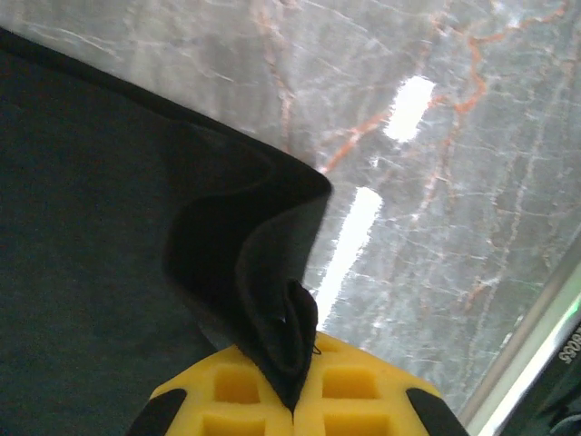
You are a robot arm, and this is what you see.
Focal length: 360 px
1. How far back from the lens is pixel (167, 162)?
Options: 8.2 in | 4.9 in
4.9 in
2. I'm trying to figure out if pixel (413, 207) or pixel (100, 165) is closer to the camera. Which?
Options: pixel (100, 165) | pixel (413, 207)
pixel (100, 165)
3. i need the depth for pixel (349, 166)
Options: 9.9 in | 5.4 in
5.4 in
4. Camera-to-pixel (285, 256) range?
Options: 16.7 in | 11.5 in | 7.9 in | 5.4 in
5.4 in
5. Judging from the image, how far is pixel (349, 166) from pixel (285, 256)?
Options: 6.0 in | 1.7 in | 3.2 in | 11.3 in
1.7 in
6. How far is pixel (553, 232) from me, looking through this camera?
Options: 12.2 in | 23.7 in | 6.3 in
6.3 in
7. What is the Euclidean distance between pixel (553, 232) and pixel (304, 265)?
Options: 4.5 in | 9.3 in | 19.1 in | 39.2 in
4.5 in
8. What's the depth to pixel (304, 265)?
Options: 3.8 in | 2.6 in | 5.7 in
5.7 in
